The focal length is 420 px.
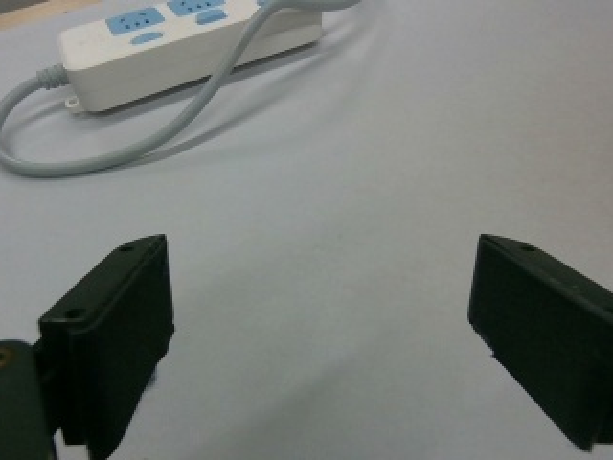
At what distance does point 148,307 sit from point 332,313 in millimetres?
100

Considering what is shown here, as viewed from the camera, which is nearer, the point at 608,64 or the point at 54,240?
the point at 54,240

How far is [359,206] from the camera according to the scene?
20.6cm

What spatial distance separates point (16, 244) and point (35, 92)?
13.4 centimetres

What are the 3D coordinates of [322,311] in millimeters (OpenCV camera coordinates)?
(6, 34, 172)

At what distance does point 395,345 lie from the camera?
16.3 cm

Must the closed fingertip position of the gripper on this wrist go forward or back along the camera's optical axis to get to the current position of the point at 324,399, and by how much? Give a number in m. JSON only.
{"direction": "forward", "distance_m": 0.037}

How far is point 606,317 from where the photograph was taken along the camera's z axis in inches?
2.65

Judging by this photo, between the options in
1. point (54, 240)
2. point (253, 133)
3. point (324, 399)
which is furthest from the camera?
point (253, 133)

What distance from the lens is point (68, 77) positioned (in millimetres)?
231

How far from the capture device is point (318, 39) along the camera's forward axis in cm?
30.1

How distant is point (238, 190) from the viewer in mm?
212

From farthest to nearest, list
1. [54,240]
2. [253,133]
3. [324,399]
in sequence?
[253,133], [54,240], [324,399]

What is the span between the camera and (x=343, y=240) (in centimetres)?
19.4

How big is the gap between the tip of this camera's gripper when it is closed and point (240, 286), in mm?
75

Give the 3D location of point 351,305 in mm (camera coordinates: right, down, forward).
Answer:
(18, 31, 174)

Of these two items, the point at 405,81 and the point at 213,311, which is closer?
the point at 213,311

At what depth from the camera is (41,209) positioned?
20.6 cm

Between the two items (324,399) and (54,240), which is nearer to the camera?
(324,399)

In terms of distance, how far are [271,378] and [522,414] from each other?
9.0 cm

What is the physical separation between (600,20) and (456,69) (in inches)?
5.45

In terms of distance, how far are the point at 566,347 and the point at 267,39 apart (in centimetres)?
24.9

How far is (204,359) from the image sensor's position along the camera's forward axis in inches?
6.26

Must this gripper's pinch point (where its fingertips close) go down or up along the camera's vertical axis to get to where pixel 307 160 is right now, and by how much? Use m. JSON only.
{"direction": "up", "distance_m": 0.045}

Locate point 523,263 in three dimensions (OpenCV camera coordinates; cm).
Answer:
(4.3, 0.7, 8.4)

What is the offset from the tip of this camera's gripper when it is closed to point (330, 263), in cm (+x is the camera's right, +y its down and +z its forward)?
(0.6, 0.7, 7.3)
